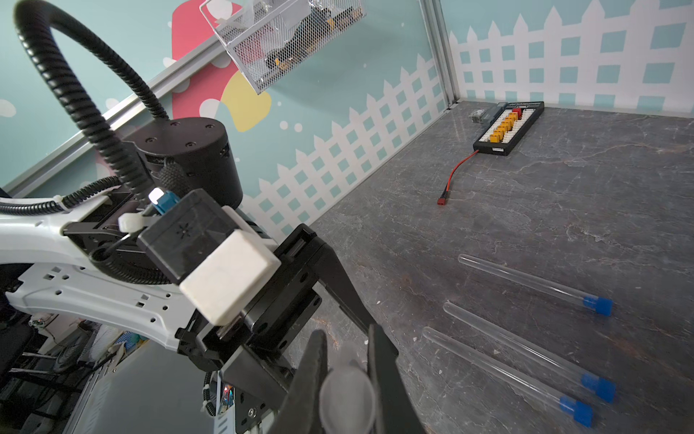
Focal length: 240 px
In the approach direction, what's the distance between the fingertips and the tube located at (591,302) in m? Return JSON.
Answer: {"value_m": 0.13}
